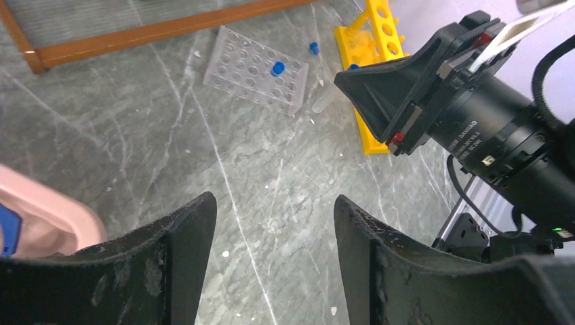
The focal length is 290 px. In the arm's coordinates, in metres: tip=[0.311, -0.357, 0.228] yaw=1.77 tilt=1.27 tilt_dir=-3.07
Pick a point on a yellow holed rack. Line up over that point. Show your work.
Yellow holed rack: at (368, 47)
Going straight down, the gripper lands at: (205, 238)
Error right in the picture ≈ 0.230 m
Error up in the picture ≈ 0.327 m
Picture right, in the arm's axes = (cos(yaw), sin(yaw)) = (cos(1.77), sin(1.77)) = (-0.198, 0.980)
Picture up, in the arm's axes = (-sin(yaw), cos(yaw)) = (-0.980, -0.198)
Move = error right × picture right + error up × picture up = 0.230 × (-0.198, 0.980) + 0.327 × (-0.980, -0.198) = (-0.366, 0.161) m
New position = tip + move = (0.311, -0.357) + (-0.366, 0.161) = (-0.055, -0.196) m
Length of the move = √((-0.366)² + 0.161²) = 0.400 m
Lined up before moving (within 0.02 m)? 0.400 ≥ 0.02, so no
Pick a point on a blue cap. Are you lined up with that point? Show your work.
Blue cap: at (278, 68)
Going straight down, the gripper lands at: (205, 238)
Error right in the picture ≈ 0.047 m
Error up in the picture ≈ 0.188 m
Picture right, in the arm's axes = (cos(yaw), sin(yaw)) = (cos(1.77), sin(1.77)) = (-0.198, 0.980)
Picture up, in the arm's axes = (-sin(yaw), cos(yaw)) = (-0.980, -0.198)
Move = error right × picture right + error up × picture up = 0.047 × (-0.198, 0.980) + 0.188 × (-0.980, -0.198) = (-0.194, 0.009) m
New position = tip + move = (0.311, -0.357) + (-0.194, 0.009) = (0.117, -0.348) m
Length of the move = √((-0.194)² + 0.009²) = 0.194 m
Lined up (within 0.02 m)? 0.194 ≥ 0.02, so no
